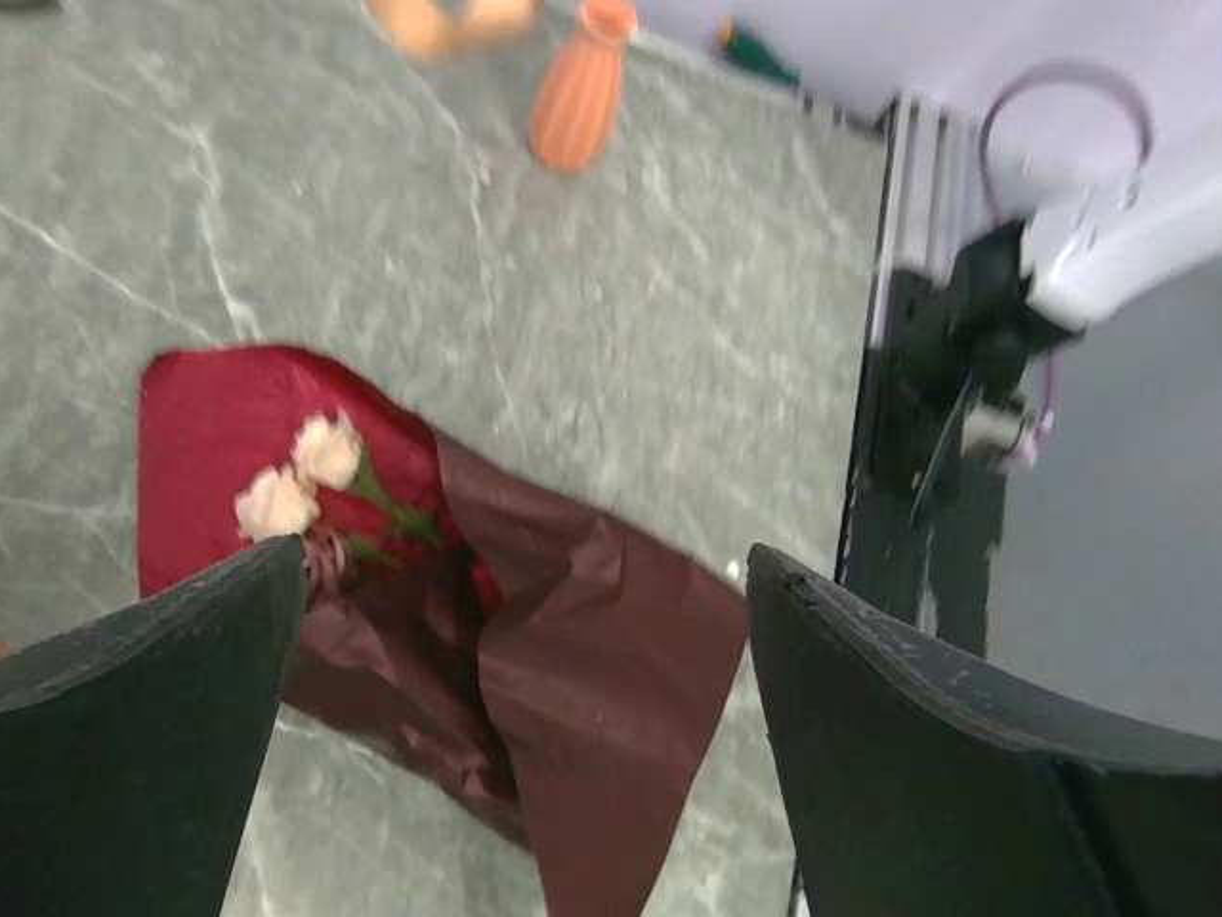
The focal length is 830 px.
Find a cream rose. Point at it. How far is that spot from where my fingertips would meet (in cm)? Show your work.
Where the fingertips would meet: at (523, 560), depth ≈ 14.9 cm
Cream rose: at (275, 507), depth ≈ 46.1 cm
Ahead = object depth - fingertip depth = 46.1 - 14.9 = 31.2 cm
Right of the fingertips ≈ -15.1 cm
Down from the fingertips ≈ 0.7 cm
Straight-line distance = √(ahead² + right² + down²) = √(31.2² + (-15.1)² + 0.7²) = 34.7 cm
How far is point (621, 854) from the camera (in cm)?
40.2
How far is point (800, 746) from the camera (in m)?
0.115
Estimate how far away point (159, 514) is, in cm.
46.7
